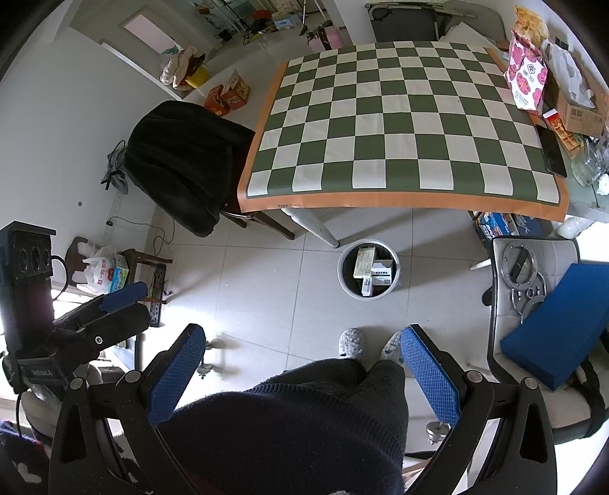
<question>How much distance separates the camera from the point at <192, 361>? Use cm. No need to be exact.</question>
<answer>Roughly 10 cm.</answer>
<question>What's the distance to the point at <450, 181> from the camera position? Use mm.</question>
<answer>Roughly 404 mm.</answer>
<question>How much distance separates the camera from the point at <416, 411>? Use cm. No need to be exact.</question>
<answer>Roughly 87 cm.</answer>
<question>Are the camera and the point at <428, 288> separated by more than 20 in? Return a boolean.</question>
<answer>True</answer>
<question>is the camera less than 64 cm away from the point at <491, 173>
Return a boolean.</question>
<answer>True</answer>
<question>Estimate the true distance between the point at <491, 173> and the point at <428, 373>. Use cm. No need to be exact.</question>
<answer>Roughly 51 cm.</answer>
